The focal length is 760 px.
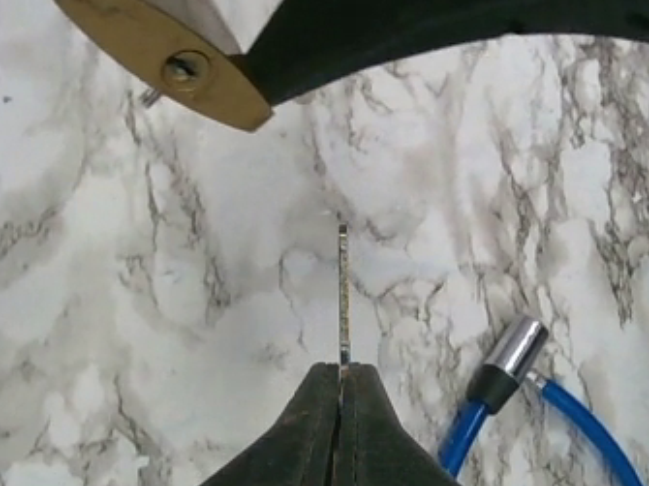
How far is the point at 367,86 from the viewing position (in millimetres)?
461

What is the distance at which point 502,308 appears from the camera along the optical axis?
46.1 cm

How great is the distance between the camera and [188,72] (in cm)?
18.7

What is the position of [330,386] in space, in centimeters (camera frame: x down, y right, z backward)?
(2.4, 0.1, -12.8)

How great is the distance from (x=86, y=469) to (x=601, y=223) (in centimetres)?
34.7

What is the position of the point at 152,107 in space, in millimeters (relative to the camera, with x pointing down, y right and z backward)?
(-72, -92, -419)

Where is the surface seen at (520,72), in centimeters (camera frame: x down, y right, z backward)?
(-11.2, 12.9, -49.9)

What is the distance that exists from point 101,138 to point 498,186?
237mm

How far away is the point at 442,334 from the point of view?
44.5cm

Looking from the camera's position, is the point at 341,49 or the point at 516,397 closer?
the point at 341,49

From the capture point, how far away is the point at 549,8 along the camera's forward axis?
0.176 m

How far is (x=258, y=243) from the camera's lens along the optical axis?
0.422 metres

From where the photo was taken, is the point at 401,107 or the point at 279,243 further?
the point at 401,107

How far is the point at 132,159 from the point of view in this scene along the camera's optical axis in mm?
410

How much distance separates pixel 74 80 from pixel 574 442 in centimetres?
35.7

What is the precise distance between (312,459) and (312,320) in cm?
32.8

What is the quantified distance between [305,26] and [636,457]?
387 mm

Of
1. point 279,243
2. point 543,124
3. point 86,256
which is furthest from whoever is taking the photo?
point 543,124

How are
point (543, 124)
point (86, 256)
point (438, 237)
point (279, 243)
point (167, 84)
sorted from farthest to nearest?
point (543, 124) > point (438, 237) > point (279, 243) > point (86, 256) > point (167, 84)

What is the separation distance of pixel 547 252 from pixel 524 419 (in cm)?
10.7

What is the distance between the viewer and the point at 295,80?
0.207 m

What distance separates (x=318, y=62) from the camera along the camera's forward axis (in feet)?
0.667

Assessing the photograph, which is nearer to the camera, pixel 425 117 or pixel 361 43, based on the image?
pixel 361 43
